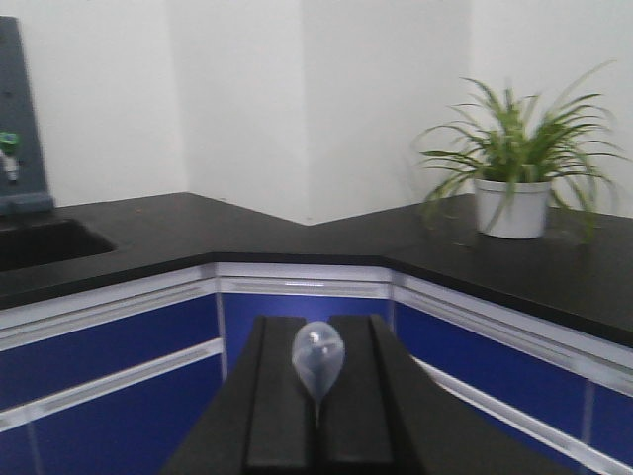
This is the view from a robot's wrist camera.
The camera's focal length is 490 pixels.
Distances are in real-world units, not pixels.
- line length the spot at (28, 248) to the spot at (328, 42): 0.98 m
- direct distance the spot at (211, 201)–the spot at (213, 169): 0.12 m
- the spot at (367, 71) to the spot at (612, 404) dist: 0.93 m
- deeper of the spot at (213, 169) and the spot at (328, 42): the spot at (213, 169)
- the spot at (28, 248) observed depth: 1.36 m
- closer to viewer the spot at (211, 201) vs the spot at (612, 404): the spot at (612, 404)
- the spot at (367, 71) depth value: 1.29 m
